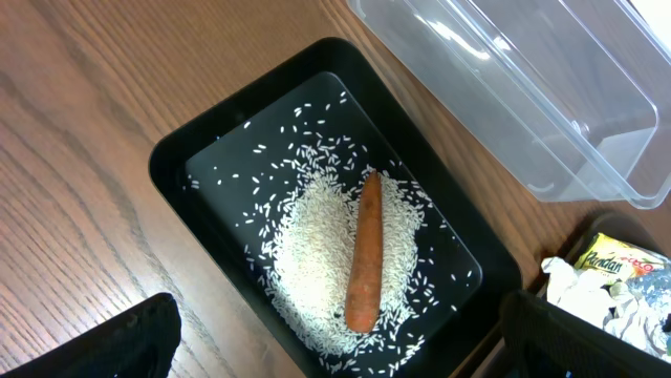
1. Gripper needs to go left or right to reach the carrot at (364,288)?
right
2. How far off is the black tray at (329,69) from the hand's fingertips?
I'd put it at 25.1 centimetres.
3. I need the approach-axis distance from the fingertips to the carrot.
Still 13.3 centimetres.
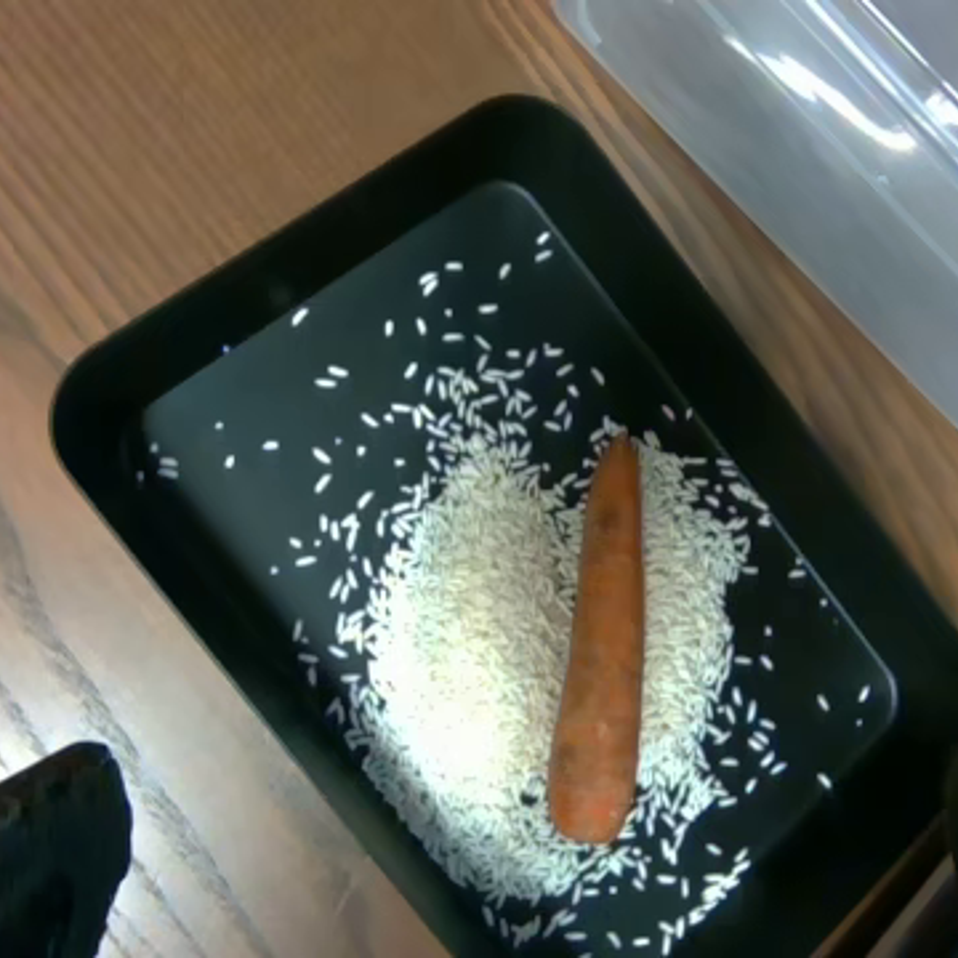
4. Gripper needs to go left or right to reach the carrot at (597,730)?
right
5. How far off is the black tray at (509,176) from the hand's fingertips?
I'd put it at 25.2 centimetres.
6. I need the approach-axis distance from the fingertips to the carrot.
Still 13.3 centimetres.
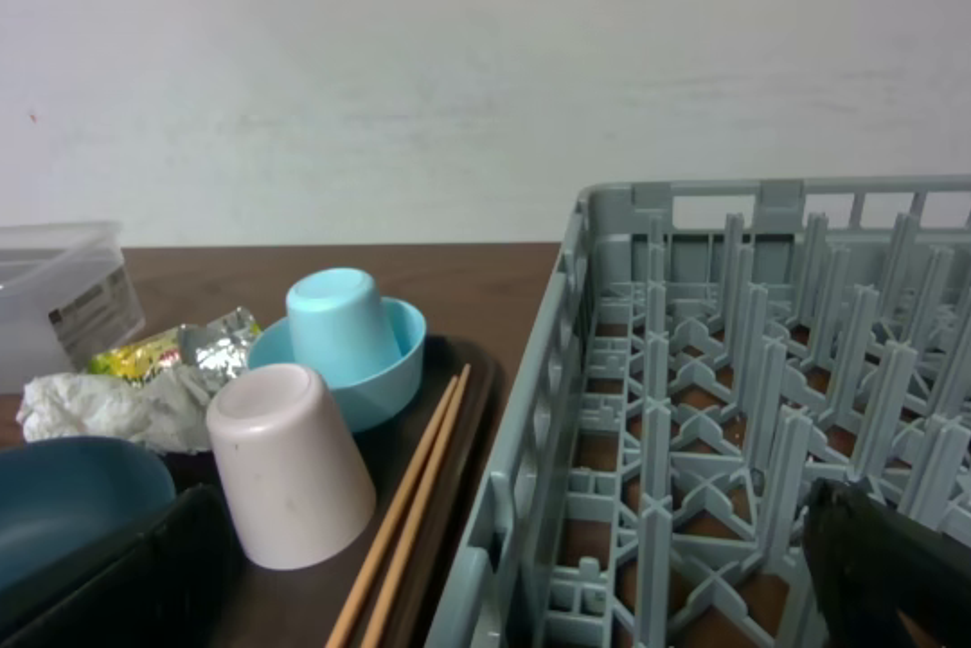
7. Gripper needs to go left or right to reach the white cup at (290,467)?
left
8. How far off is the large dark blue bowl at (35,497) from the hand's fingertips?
I'd put it at 36.4 centimetres.
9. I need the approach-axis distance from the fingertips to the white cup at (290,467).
Still 14.1 centimetres.
